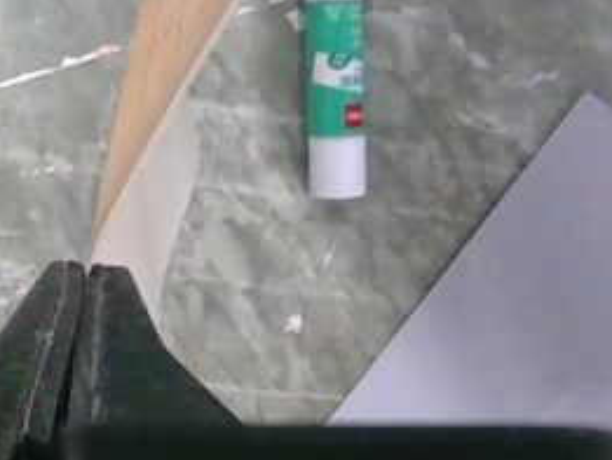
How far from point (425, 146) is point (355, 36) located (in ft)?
0.167

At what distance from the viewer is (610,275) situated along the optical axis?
1.287 feet

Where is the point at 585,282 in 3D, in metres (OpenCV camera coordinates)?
(0.098, 0.018, 0.392)

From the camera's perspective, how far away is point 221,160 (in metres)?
0.377

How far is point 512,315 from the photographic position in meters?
0.393

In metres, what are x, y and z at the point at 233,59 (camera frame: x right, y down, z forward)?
(-0.027, -0.062, 0.370)

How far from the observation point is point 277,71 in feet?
1.219

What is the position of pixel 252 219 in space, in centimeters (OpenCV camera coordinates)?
(-2.1, -0.4, 38.1)

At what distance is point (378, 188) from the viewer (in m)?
0.382

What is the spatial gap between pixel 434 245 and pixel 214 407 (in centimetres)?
30.0

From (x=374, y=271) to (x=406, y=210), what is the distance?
26mm

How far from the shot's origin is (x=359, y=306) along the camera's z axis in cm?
39.0

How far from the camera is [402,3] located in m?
0.370

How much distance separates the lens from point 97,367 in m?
0.101

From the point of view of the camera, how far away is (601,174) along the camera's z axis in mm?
384

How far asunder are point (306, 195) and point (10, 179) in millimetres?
111

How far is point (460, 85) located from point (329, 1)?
0.196ft
